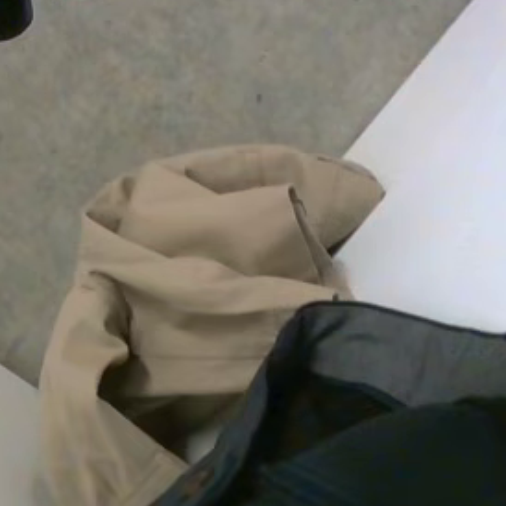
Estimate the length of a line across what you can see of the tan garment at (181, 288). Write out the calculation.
Real span ≈ 28.3 cm
Endpoints: (40, 436), (311, 153)
Span in the image = √((311 − 40)² + (436 − 153)²) = 392 px
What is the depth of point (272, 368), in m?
0.350
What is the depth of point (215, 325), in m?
0.427
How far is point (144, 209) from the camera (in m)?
0.496
